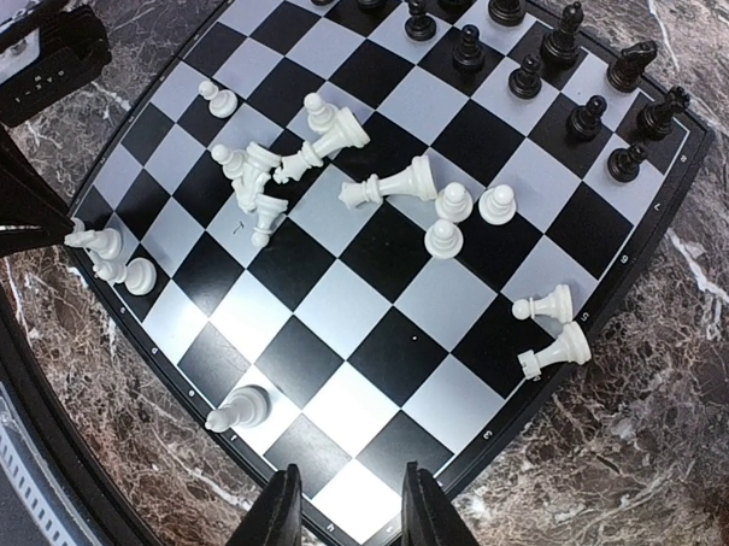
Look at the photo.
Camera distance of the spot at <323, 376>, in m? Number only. 0.176
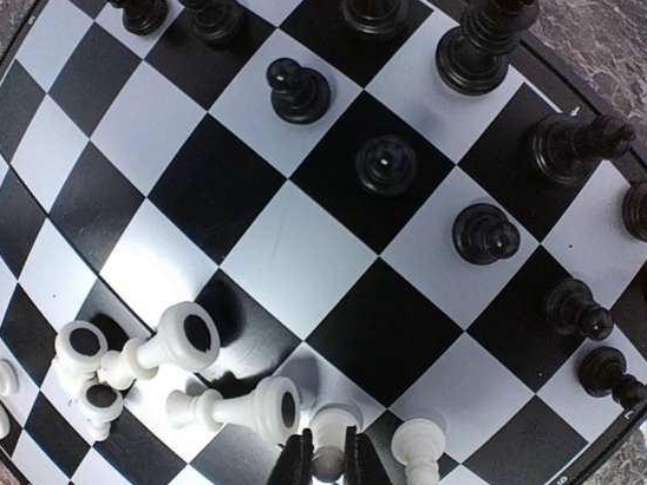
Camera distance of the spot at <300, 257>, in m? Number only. 0.109
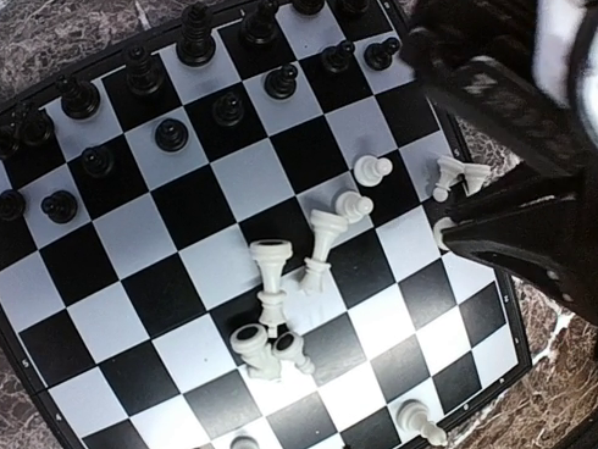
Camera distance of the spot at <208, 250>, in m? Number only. 0.195
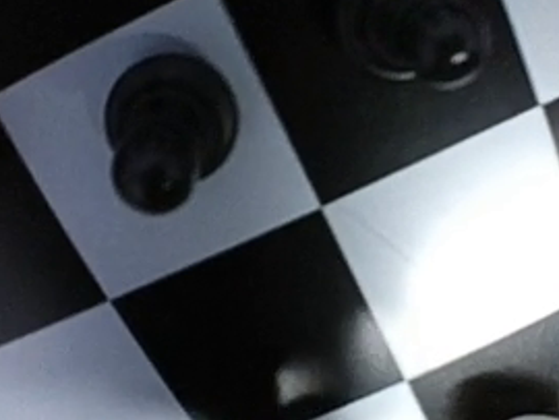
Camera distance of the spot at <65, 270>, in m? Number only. 0.093
